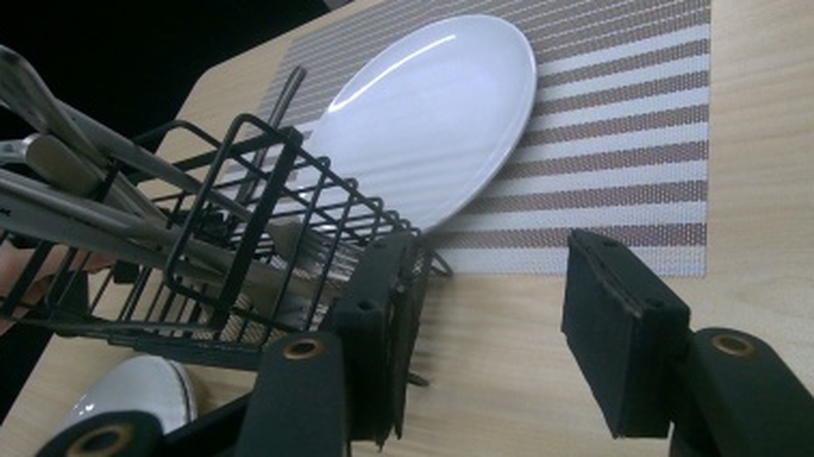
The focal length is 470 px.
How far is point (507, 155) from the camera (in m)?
0.264
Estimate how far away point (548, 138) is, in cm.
27.8
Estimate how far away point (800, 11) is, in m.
0.231
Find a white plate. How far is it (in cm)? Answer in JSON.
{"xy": [419, 129], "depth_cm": 33.8}
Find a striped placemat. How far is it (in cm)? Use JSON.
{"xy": [604, 170], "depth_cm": 24.7}
